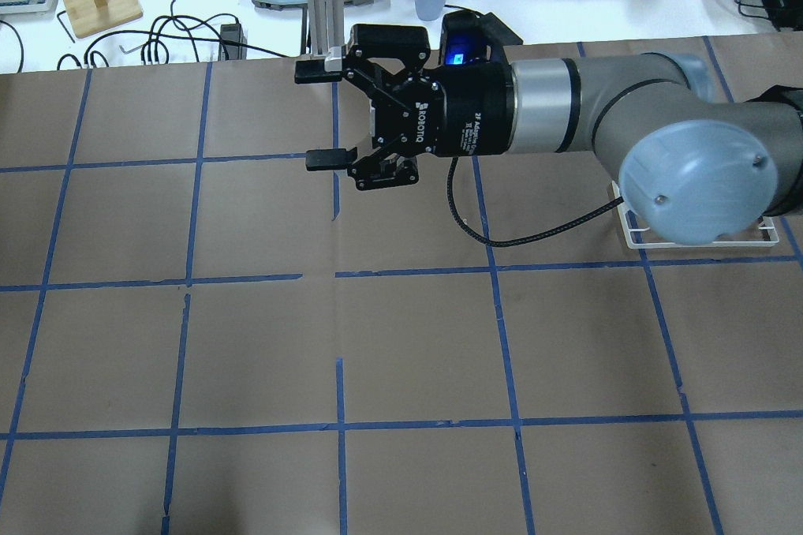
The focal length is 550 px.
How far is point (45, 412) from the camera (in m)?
0.818
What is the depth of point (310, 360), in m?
0.828
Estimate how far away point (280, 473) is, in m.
0.765
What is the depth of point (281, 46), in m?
1.206
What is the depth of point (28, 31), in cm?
127.4
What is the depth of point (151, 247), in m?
0.928
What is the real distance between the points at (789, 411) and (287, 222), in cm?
78.1
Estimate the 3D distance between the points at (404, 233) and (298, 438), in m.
0.368
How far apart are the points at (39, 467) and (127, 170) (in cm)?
51.1
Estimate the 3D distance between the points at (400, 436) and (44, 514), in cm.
50.4
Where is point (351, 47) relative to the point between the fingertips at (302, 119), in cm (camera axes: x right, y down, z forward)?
3.9, -3.4, -6.7
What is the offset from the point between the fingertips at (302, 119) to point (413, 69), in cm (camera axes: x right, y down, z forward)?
8.9, -2.6, -4.6
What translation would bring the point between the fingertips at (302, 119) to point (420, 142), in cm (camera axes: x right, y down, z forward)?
10.3, 1.9, 0.5
